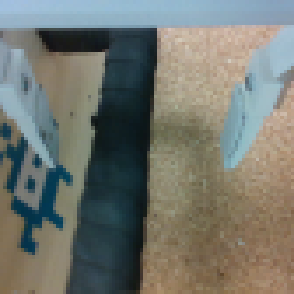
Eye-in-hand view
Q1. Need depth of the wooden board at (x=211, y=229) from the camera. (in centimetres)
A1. The distance from the camera to the wooden board at (x=211, y=229) is 30.0 cm.

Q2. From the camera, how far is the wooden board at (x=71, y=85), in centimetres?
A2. The camera's distance to the wooden board at (x=71, y=85) comes out to 28.4 cm.

